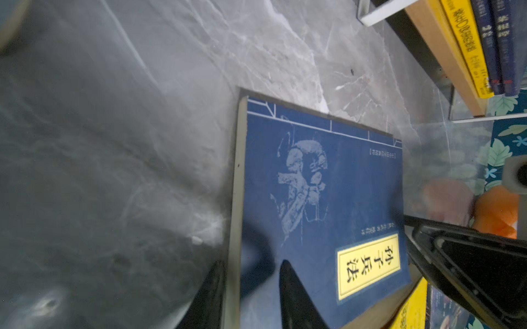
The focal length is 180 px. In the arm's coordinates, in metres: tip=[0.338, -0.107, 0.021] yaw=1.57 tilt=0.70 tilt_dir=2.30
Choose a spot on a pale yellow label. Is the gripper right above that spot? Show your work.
Pale yellow label: pixel (368, 262)
Going straight down, the gripper lands at: (251, 272)
Gap right in the image ~ 0.105 m
Gap up in the image ~ -0.021 m, after correcting for the viewing angle (in raw pixels, the point is above the landing spot)
Image right, in the arm's axes = (cos(yaw), sin(yaw)) = (cos(1.57), sin(1.57)) = (0.001, 1.000)
Image up, in the arm's axes = (-sin(yaw), cos(yaw)) = (-1.000, 0.001)
Move = gap right * image right + gap up * image up = 0.105 * (0.001, 1.000) + (-0.021) * (-1.000, 0.001) = (0.021, 0.105) m
New position = tip + move = (0.338, -0.107) + (0.021, 0.105) = (0.359, -0.002) m
Length of the move = sqrt(0.021**2 + 0.105**2) = 0.107 m
Lined up (within 0.02 m)? 0.107 >= 0.02, so no
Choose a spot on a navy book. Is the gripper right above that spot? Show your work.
Navy book: pixel (321, 170)
Going straight down, the gripper lands at: (251, 272)
Gap right in the image ~ 0.052 m
Gap up in the image ~ 0.048 m
Image right, in the arm's axes = (cos(yaw), sin(yaw)) = (cos(1.57), sin(1.57)) = (0.001, 1.000)
Image up, in the arm's axes = (-sin(yaw), cos(yaw)) = (-1.000, 0.001)
Move = gap right * image right + gap up * image up = 0.052 * (0.001, 1.000) + 0.048 * (-1.000, 0.001) = (-0.048, 0.052) m
New position = tip + move = (0.338, -0.107) + (-0.048, 0.052) = (0.290, -0.055) m
Length of the move = sqrt((-0.048)**2 + 0.052**2) = 0.071 m
Lined up (within 0.02 m)? 0.071 >= 0.02, so no
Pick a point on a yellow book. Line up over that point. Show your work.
Yellow book: pixel (410, 319)
Going straight down, the gripper lands at: (251, 272)
Gap right in the image ~ 0.214 m
Gap up in the image ~ -0.115 m
Image right, in the arm's axes = (cos(yaw), sin(yaw)) = (cos(1.57), sin(1.57)) = (0.001, 1.000)
Image up, in the arm's axes = (-sin(yaw), cos(yaw)) = (-1.000, 0.001)
Move = gap right * image right + gap up * image up = 0.214 * (0.001, 1.000) + (-0.115) * (-1.000, 0.001) = (0.115, 0.214) m
New position = tip + move = (0.338, -0.107) + (0.115, 0.214) = (0.453, 0.107) m
Length of the move = sqrt(0.115**2 + 0.214**2) = 0.243 m
Lined up before moving (within 0.02 m)? 0.243 >= 0.02, so no
